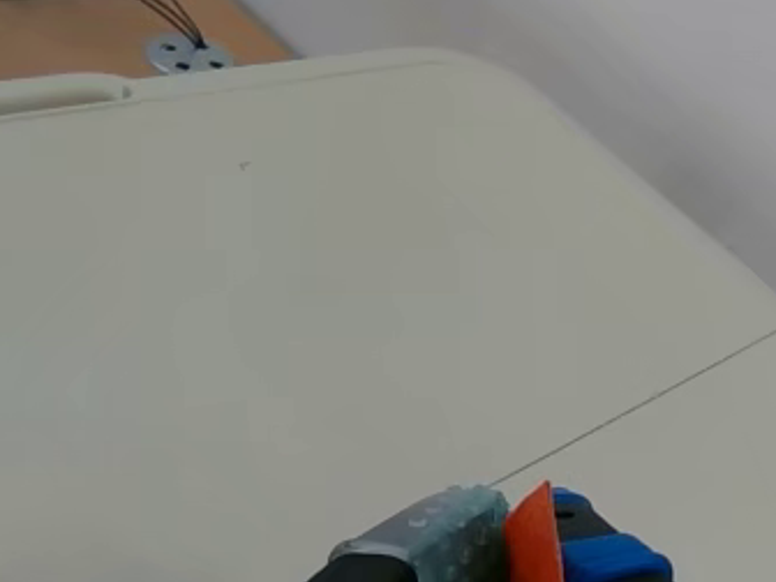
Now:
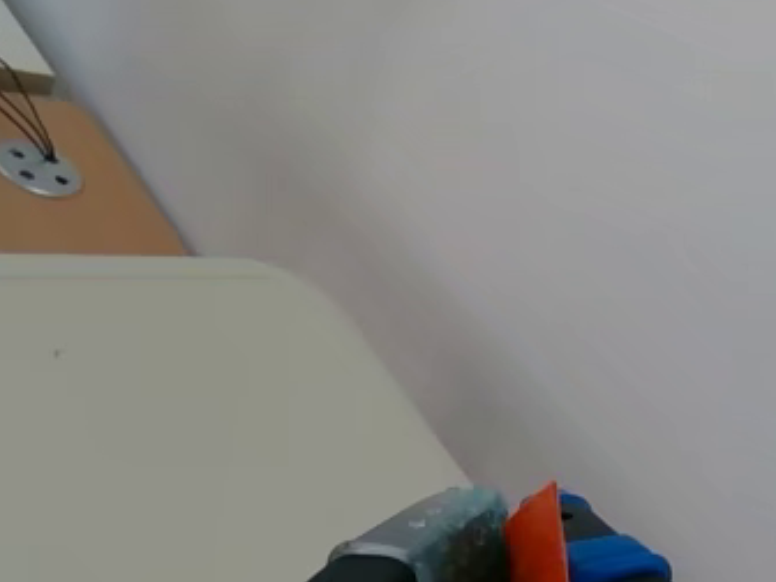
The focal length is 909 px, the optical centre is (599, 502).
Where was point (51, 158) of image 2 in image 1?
[202, 44]
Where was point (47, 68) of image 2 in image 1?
out of view
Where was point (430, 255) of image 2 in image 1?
[610, 18]
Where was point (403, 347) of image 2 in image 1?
[598, 142]
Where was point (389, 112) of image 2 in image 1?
out of view
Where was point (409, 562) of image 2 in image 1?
on the gripper
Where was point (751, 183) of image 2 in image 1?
out of view
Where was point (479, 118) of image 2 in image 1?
out of view
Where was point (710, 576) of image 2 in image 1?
out of view
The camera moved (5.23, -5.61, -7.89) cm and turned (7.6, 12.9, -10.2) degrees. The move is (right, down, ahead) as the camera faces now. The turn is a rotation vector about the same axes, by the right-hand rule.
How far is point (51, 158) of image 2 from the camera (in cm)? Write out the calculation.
Same point in image 1: (202, 44)
Lens distortion: too large to triangulate
Depth ≈ 84.7 cm
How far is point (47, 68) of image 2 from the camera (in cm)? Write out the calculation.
Same point in image 1: out of view, so can't triangulate
Depth ≈ 90.9 cm
